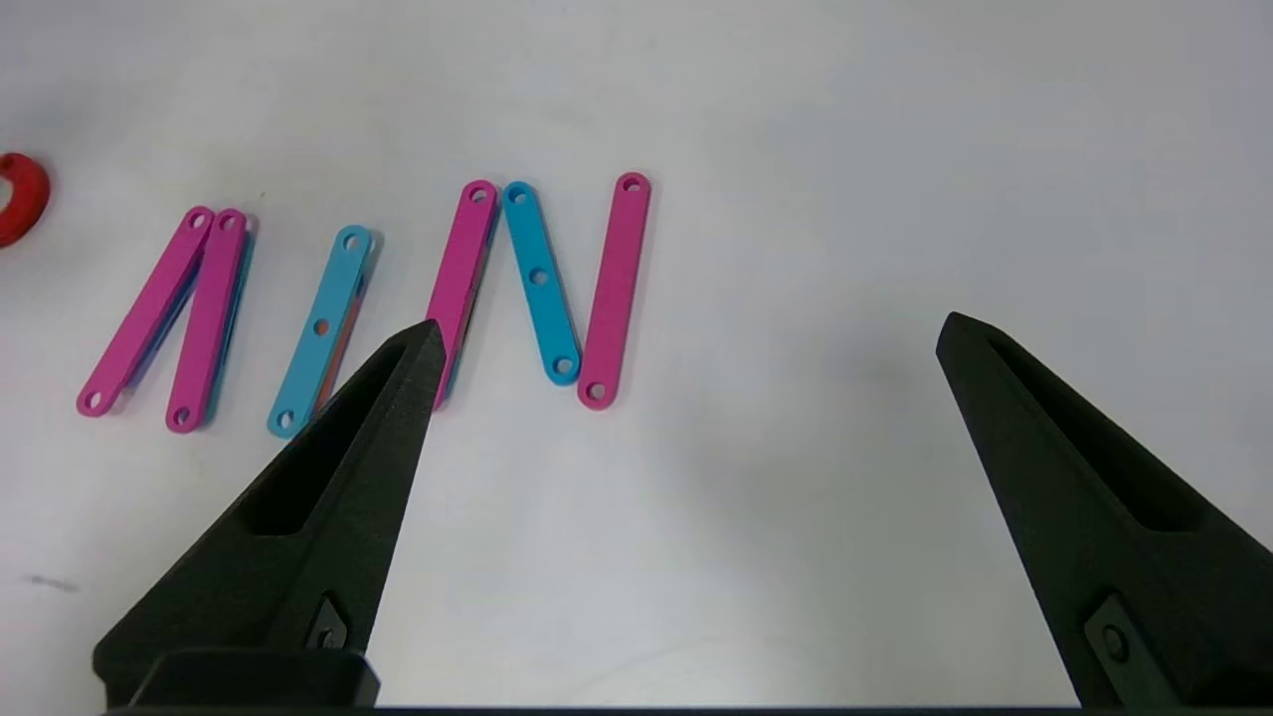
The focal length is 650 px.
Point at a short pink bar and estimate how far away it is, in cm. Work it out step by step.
Position in the image: (223, 252)
Edge pixels: (182, 432), (234, 210)
Size in the image = √((234 - 182)² + (432 - 210)²) = 228 px
Real size ≈ 12.8 cm
Depth = focal length × real size / size in the image = 650 × 12.8 / 228 = 36.5 cm
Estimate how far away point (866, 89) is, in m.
0.344
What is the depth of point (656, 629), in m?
0.277
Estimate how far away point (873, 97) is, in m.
0.342
